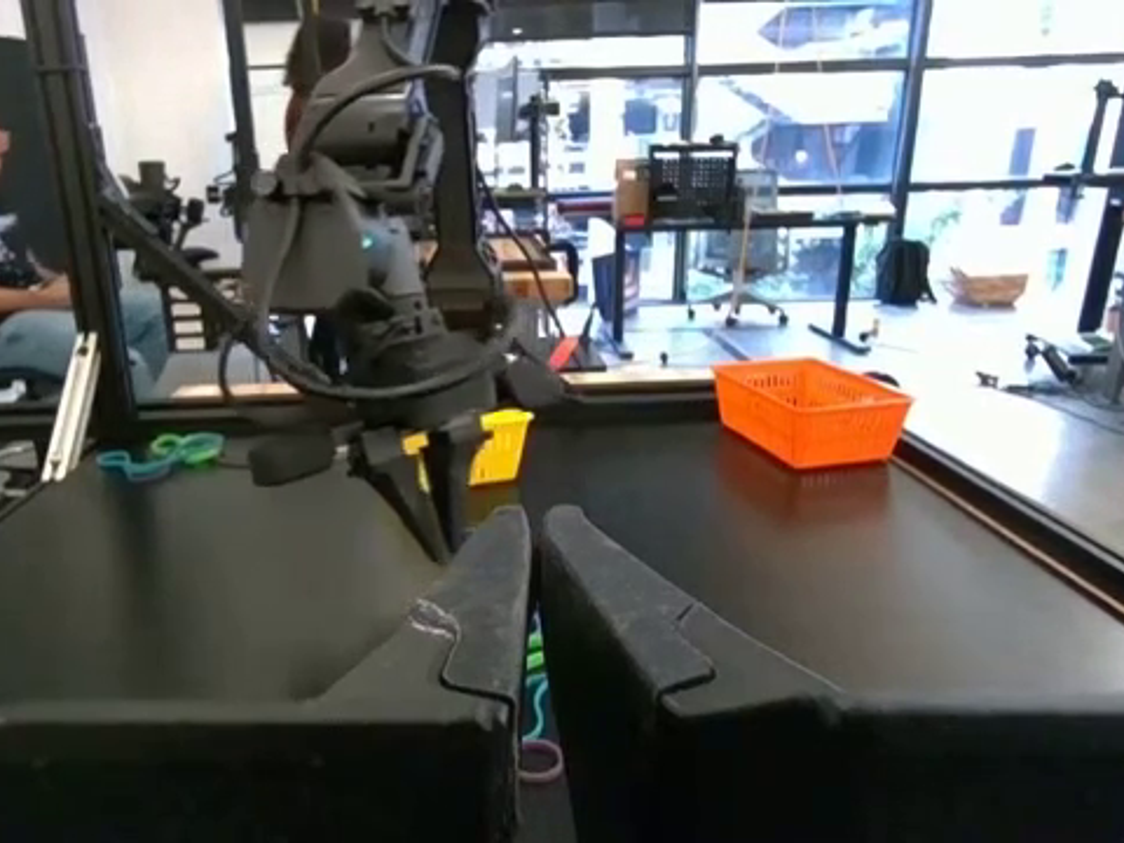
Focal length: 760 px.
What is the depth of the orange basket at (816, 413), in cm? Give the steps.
Physical size ≈ 15.6 cm
Edge pixels: (720, 413), (905, 413)
Size in pixels = 905 − 720 = 185 px
Distance = focal length × physical size / size in pixels = 760 × 15.6 / 185 = 64.1 cm
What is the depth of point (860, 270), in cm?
380.1
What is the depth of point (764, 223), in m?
3.44
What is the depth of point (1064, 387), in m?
3.18
